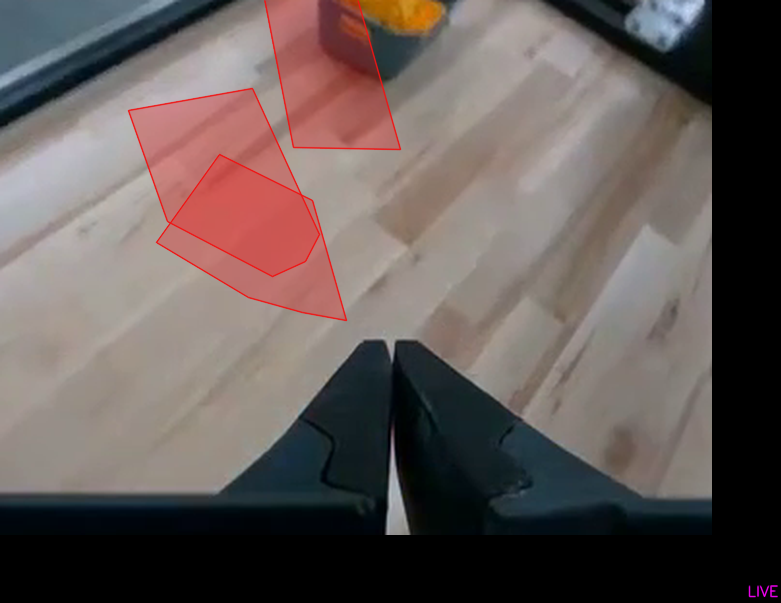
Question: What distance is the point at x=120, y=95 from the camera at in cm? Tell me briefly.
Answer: Somewhere near 48.7 cm.

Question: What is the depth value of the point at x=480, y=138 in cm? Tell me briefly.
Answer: It's about 55.2 cm away.

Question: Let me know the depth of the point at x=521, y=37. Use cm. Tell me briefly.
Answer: Depth: 64.7 cm.

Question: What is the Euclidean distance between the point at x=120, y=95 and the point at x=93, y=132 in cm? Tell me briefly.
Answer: About 4.3 cm, straight-line.

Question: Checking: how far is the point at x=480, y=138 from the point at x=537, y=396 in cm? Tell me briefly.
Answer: Close to 23.6 cm.

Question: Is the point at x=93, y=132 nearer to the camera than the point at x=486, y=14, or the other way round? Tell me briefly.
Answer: I'd say the point at x=93, y=132.

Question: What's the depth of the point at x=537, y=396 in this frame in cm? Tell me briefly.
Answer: The point at x=537, y=396 sits about 42.8 cm away.

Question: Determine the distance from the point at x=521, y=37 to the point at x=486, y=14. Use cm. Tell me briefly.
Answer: I get 4.4 cm.

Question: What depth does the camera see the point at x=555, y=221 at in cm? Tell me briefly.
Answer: I'd say 51.9 cm.

